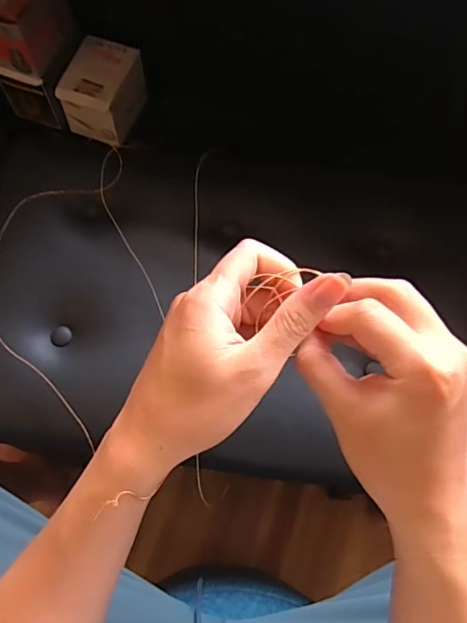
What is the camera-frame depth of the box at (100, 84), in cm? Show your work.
Edge pixels: (125, 45), (81, 135)
Physical size across the view ≈ 21.1 cm
Apparent size = √((125 - 81)² + (135 - 45)²) = 100 px
Focal length ≈ 490 px
Depth = focal length × physical size / apparent size = 490 × 21.1 / 100 = 103.4 cm
